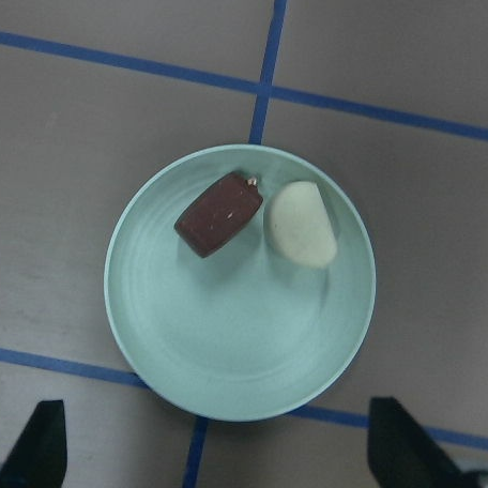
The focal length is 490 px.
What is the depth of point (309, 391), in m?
0.367
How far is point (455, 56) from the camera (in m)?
0.396
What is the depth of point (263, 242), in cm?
38.7
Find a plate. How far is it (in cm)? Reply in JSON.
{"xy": [247, 349], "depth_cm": 38.5}
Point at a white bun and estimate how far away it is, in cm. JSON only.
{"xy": [304, 224], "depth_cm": 35.0}
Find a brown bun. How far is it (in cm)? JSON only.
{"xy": [219, 213], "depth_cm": 34.5}
